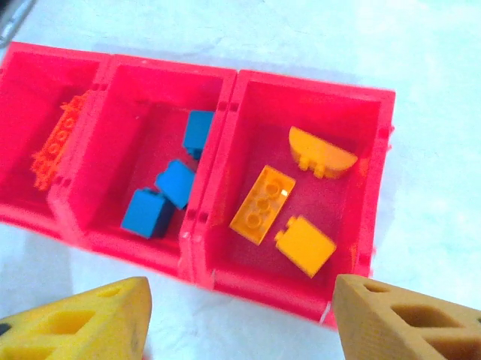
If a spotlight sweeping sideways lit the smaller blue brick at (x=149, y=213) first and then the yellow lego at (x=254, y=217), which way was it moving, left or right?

right

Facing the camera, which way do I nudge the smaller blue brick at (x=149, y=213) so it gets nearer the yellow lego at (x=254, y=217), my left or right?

left

